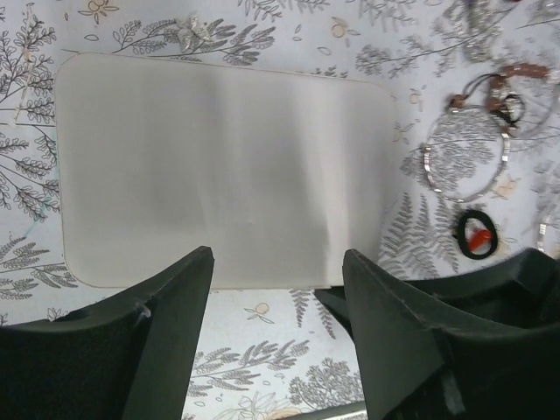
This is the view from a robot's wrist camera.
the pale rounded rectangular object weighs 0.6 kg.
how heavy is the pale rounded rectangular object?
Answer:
it weighs 0.6 kg.
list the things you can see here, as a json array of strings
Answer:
["pale grey rounded rectangular object", "white leaf-patterned surface", "thin hoop", "brown beaded item", "black ring", "small red object", "small silvery item", "black gripper fingers"]
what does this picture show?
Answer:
it shows a dark gripper over a leaf-patterned surface with a flat pale rectangular object and some small jewelry-like items on it.
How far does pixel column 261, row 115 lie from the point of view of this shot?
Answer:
159mm
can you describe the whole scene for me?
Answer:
a plain pale grey rectangular piece with rounded corners lies on a white surface printed with leaves and flowers. small jewelry-like items are scattered around it, mostly on the right, including a thin hoop and a black ring with something red in it. two dark gripper fingers reach in from the bottom.
